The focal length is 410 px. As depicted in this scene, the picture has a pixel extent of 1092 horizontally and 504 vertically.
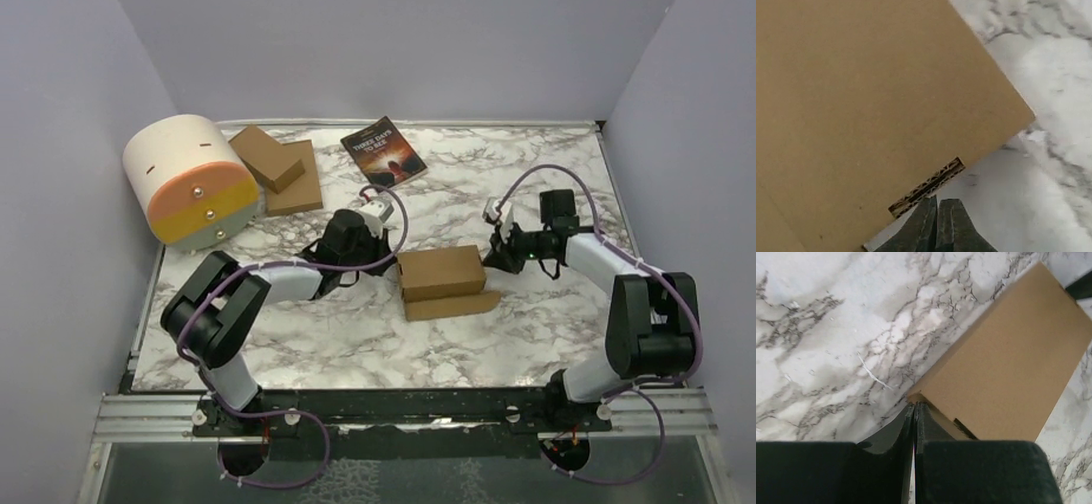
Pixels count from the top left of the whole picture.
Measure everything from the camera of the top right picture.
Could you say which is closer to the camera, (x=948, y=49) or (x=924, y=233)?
(x=924, y=233)

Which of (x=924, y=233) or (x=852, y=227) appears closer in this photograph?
(x=924, y=233)

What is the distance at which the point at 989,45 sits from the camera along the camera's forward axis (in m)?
0.198

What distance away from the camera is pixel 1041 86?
0.193m

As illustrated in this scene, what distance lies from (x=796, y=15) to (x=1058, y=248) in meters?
0.149

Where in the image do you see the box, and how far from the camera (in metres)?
[809,69], 0.152 metres

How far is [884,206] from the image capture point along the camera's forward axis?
14.3 centimetres

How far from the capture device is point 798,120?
15.1cm

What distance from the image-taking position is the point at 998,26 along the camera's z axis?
0.198 meters

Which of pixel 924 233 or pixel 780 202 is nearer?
pixel 924 233

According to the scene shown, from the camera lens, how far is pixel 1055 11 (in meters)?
0.195

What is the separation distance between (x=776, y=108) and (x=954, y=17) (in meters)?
0.072

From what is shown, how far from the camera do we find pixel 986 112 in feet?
0.473

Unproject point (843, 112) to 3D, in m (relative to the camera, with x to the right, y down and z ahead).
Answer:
(-0.028, -0.005, 0.149)

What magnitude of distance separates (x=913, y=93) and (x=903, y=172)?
28 mm

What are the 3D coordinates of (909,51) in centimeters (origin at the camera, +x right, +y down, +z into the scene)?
(-0.5, -2.6, 14.9)

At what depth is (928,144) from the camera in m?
0.144
